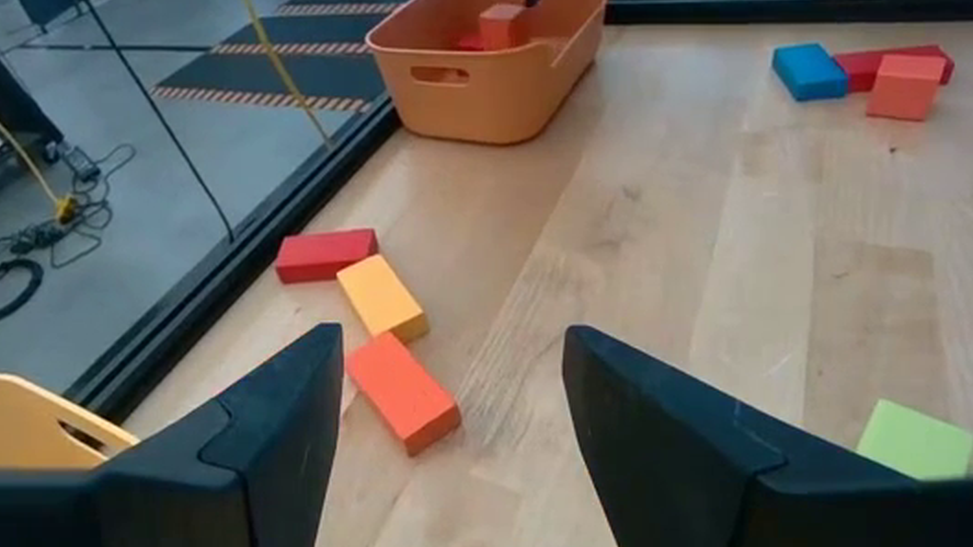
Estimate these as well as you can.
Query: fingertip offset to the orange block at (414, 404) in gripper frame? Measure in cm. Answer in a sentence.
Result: Your fingertips get to the orange block at (414, 404) if you move the hand 0.4 cm to the left, 9.8 cm down and 13.2 cm forward.
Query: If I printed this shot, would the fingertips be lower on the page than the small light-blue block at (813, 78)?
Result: Yes.
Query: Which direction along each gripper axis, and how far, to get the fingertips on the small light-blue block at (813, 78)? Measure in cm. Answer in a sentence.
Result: Move the gripper 27.0 cm to the right, 3.2 cm up and 32.3 cm forward.
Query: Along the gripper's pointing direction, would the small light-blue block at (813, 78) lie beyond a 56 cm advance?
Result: no
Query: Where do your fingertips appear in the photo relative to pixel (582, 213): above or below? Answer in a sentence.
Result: The fingertips appear below pixel (582, 213) in the photo.
